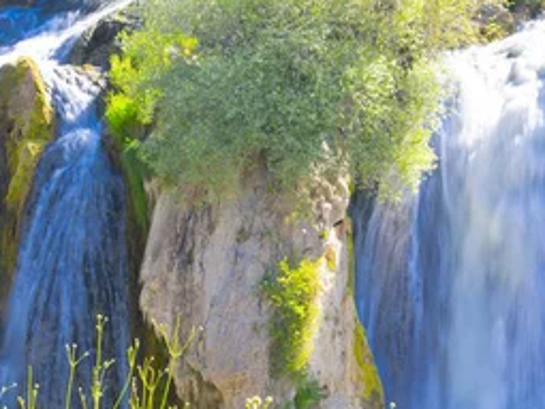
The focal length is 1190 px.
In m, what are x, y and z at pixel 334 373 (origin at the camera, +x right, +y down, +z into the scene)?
(0.81, 2.21, 15.60)

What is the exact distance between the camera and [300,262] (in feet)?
51.5

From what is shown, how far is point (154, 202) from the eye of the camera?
679 inches

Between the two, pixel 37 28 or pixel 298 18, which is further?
pixel 37 28

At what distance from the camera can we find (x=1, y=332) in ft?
60.5

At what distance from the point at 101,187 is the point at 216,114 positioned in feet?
10.8

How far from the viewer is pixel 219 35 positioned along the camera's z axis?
1687 centimetres

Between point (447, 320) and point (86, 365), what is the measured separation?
546 centimetres

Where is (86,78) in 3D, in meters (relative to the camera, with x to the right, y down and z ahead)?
(-3.16, -2.14, 20.04)

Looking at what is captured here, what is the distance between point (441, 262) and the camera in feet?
59.7

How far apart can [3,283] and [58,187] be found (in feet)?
6.34

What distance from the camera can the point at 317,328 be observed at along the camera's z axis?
15.5 metres

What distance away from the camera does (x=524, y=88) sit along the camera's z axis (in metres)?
19.0

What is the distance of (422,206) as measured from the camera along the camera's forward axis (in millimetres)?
18278

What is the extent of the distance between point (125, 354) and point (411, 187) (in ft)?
16.2

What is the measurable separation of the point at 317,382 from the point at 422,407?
2.84 meters

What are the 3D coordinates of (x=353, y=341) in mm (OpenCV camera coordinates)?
(1097, 1860, 16205)

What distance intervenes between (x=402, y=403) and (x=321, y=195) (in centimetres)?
347

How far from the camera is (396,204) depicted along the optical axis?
58.5 feet

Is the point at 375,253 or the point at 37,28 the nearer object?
the point at 375,253

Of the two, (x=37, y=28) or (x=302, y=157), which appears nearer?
(x=302, y=157)
